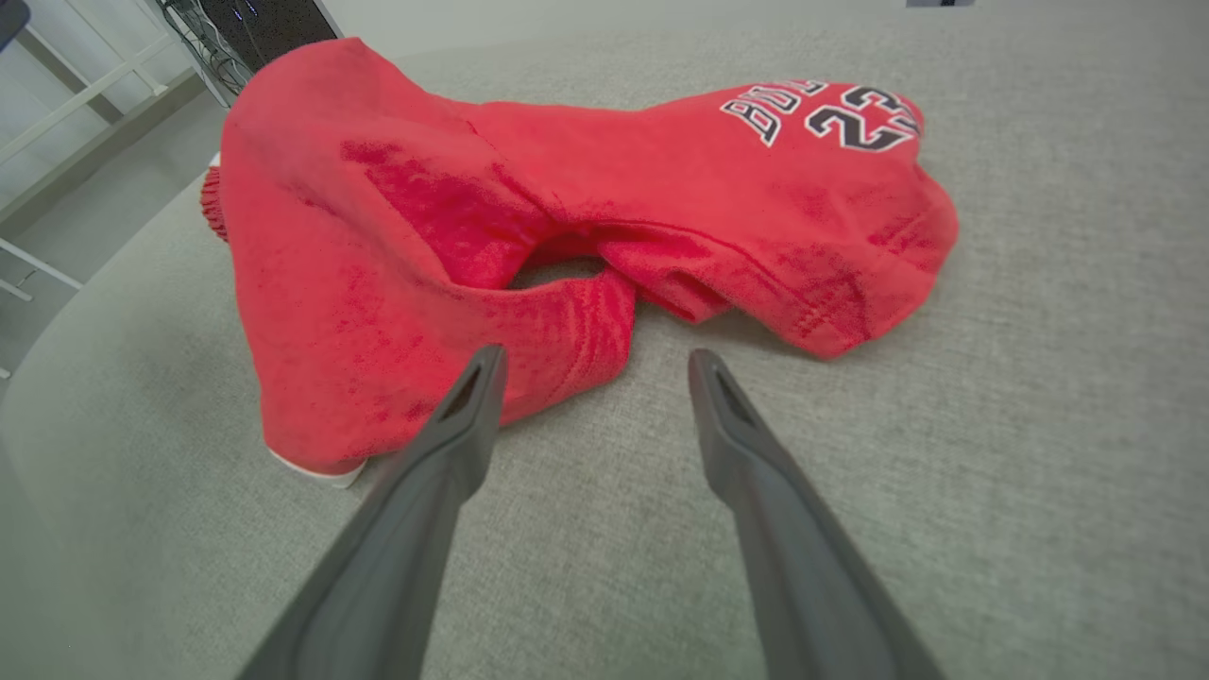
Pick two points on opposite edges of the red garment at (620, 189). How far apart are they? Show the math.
Physical size ≈ 22.7 cm
Edges: (236, 279), (921, 119)
Apparent size = √((921 − 236)² + (279 − 119)²) = 703 px
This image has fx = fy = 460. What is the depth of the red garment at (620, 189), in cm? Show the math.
Depth = focal length × physical size / apparent size = 460 × 22.7 / 703 = 14.9 cm
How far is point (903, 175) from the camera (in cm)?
12.8
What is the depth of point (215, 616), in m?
0.15
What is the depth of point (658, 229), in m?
0.14
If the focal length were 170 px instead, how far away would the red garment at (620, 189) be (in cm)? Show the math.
Depth = focal length × physical size / apparent size = 170 × 22.7 / 703 = 5.5 cm
